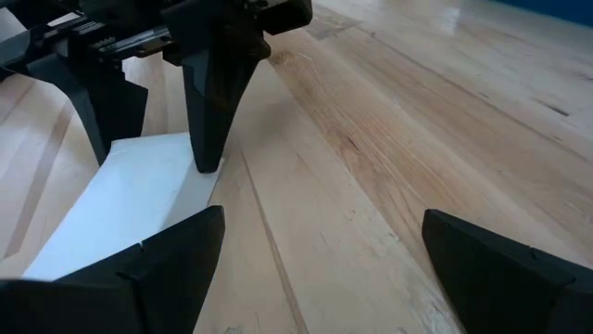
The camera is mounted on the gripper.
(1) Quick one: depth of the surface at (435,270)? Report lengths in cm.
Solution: roughly 10.0 centimeters
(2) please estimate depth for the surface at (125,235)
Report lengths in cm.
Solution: roughly 12.4 centimeters
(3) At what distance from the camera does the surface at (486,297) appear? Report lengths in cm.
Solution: roughly 7.7 centimeters
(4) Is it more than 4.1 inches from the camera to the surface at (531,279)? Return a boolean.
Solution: false
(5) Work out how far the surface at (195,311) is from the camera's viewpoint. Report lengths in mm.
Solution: roughly 85 millimeters
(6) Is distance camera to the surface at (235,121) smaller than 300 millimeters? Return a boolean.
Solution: true
